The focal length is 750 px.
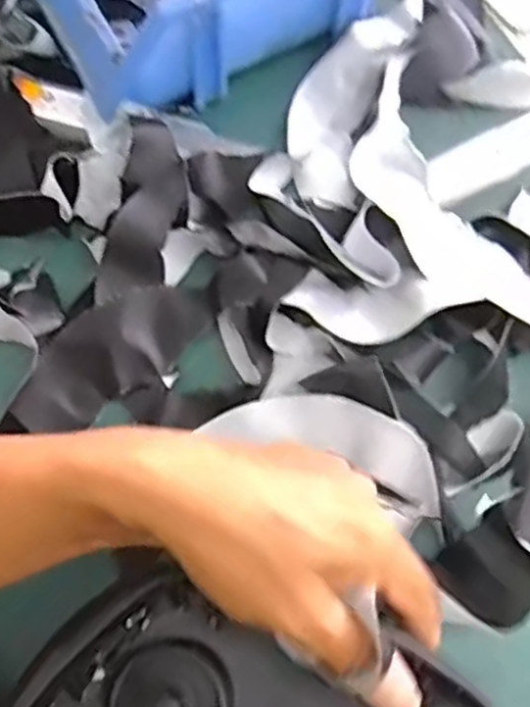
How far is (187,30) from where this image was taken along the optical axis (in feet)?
1.136

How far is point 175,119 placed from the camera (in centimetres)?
38.6

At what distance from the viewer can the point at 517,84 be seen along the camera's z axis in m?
0.405

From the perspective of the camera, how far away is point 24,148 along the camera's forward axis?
384 millimetres

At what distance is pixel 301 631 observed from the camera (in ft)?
0.834

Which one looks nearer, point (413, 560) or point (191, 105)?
point (413, 560)

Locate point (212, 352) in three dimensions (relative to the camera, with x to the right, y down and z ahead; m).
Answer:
(-0.026, -0.001, 0.363)

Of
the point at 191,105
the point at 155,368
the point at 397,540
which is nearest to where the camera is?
the point at 397,540

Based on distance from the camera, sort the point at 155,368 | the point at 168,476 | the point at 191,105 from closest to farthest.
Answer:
the point at 168,476
the point at 155,368
the point at 191,105

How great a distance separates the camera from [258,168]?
380 millimetres

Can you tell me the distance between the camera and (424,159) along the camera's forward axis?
1.255ft

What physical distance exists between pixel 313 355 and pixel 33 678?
0.177m

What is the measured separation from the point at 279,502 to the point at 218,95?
240 millimetres

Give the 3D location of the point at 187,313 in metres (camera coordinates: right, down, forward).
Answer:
(-0.038, -0.020, 0.364)

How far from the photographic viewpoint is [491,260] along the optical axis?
1.164ft

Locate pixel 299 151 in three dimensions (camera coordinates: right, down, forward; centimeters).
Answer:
(1.8, -10.7, 38.8)

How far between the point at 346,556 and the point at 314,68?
271 millimetres

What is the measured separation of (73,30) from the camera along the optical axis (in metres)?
0.376

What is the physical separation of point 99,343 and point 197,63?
151mm

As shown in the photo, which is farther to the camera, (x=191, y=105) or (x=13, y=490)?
(x=191, y=105)

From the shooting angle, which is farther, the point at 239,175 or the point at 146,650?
the point at 239,175

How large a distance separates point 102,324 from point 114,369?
0.022m

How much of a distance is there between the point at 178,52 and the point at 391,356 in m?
0.180
